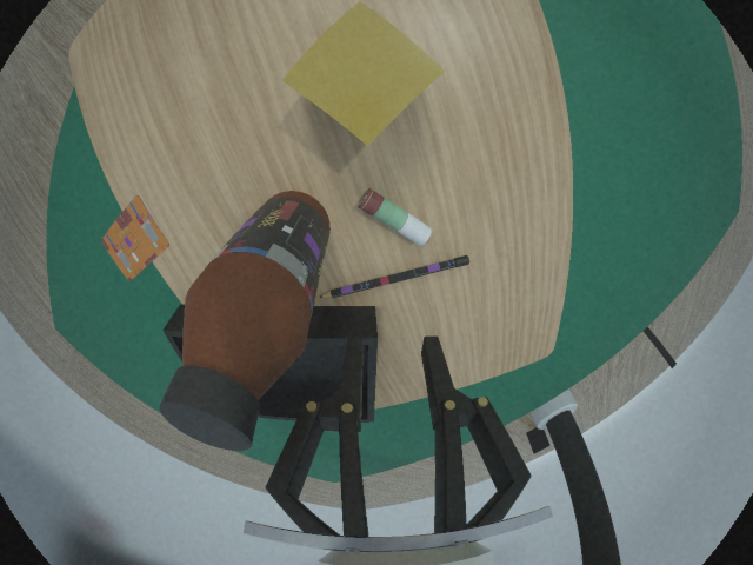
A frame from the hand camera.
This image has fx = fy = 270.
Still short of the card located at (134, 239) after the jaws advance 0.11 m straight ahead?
No.
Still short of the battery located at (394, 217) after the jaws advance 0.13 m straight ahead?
No.
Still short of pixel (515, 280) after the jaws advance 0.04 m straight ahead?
Yes.
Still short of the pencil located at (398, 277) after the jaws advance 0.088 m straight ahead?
No.
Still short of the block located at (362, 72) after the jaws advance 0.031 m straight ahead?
No.
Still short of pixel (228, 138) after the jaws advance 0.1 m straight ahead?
No.
